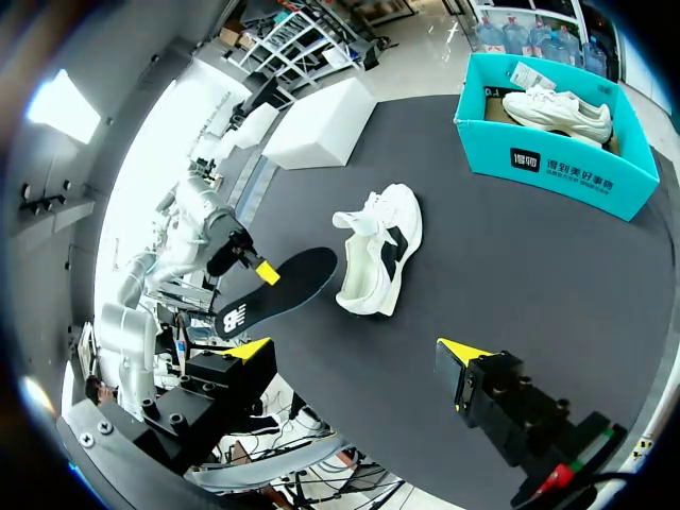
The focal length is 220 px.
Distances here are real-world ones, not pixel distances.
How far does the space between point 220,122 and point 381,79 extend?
2.972 meters

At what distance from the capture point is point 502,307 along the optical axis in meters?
0.325

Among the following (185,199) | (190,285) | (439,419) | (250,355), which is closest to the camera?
(250,355)

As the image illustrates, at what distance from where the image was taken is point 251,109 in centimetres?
248.4

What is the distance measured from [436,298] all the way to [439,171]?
28.7cm

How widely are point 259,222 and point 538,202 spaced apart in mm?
976

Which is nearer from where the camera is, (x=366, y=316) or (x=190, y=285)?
(x=366, y=316)

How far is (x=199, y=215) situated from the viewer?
0.384 metres

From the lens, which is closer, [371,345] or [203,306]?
[371,345]

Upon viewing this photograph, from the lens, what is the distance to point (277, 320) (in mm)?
660

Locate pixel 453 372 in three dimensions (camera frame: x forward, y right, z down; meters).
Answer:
(0.079, 0.041, 0.047)

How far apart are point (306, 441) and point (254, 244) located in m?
1.044

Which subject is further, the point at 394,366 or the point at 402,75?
the point at 402,75

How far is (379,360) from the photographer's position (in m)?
0.433

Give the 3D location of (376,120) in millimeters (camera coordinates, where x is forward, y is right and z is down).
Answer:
(639, 69, -472)

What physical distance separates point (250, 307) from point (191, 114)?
4251 millimetres

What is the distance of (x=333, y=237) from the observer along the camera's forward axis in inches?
23.87

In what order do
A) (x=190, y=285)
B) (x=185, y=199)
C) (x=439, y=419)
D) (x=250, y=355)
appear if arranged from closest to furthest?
(x=250, y=355)
(x=439, y=419)
(x=185, y=199)
(x=190, y=285)

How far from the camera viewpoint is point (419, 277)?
1.425 ft

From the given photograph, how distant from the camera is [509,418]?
3.8cm

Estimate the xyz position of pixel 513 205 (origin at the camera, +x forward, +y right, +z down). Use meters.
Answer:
(0.347, 0.308, -0.109)

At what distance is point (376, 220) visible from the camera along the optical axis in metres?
0.409

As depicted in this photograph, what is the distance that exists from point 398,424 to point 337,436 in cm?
74.1
